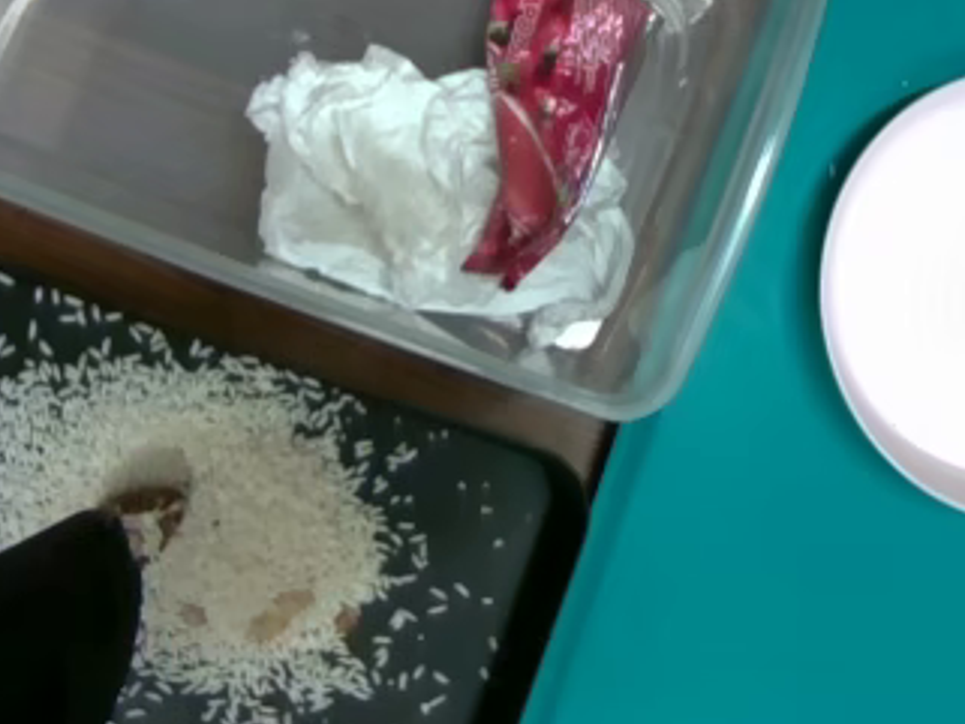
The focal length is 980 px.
How far are the gripper fingertips from the black tray at x=488, y=488? (Unit: cm) Tell me briefly.

30.0 centimetres.

How far are the gripper fingertips from the teal tray at x=807, y=620? (Unit: cm) Tell me briefly.

33.8 centimetres.

